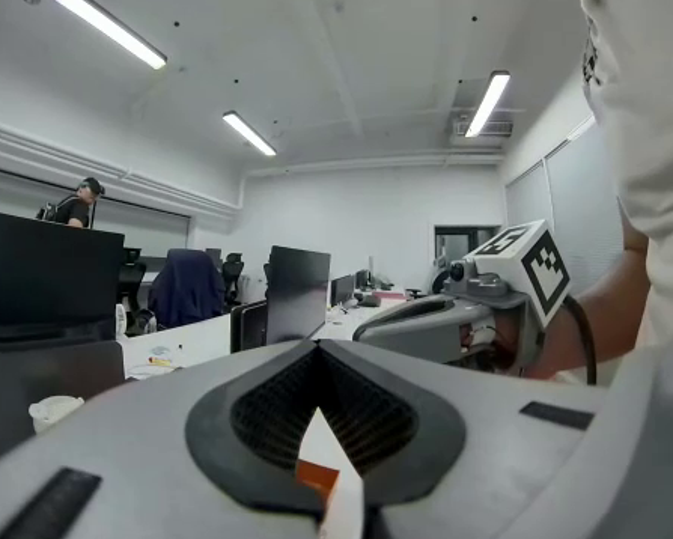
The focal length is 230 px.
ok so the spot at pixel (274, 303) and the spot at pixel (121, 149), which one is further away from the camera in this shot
spot at pixel (121, 149)

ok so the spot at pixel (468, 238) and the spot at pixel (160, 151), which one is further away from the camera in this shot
spot at pixel (468, 238)

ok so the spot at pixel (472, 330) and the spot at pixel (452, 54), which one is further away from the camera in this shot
spot at pixel (452, 54)

